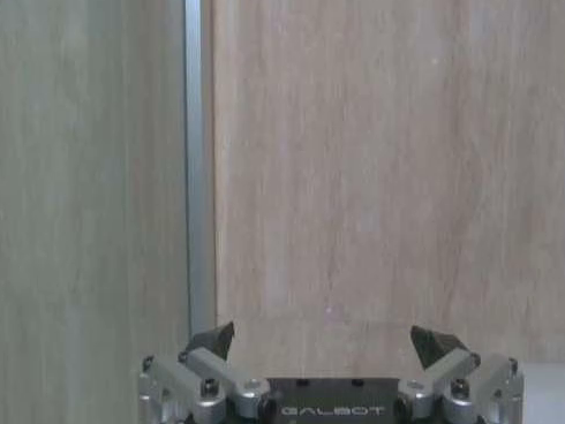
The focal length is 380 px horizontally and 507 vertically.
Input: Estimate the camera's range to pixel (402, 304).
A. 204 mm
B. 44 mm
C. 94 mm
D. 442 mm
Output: D
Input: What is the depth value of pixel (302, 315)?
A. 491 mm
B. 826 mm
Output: A
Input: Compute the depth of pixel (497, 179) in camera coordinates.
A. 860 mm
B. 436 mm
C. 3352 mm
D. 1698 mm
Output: B
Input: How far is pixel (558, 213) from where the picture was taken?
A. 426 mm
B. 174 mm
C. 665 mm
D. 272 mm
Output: A
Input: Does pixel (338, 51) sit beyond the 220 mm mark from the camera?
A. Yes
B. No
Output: A
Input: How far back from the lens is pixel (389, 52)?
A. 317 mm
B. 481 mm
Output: B
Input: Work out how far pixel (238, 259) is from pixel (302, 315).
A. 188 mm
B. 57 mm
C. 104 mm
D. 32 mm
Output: C
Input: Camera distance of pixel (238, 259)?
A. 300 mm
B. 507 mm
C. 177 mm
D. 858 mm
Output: B
